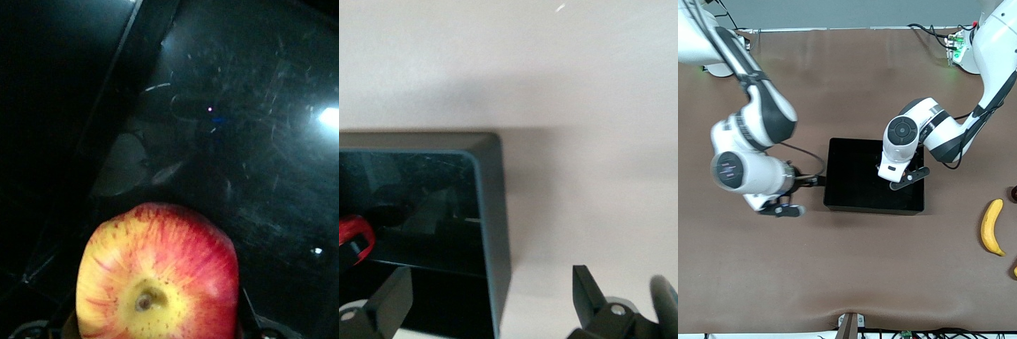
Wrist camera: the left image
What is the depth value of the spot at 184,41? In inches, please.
7.1

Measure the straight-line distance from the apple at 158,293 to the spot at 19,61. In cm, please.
9.5

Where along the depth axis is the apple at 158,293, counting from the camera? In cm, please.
12.7

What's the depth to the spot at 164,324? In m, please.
0.126

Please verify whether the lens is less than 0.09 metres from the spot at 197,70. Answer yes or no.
No

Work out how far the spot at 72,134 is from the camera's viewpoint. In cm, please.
18.8

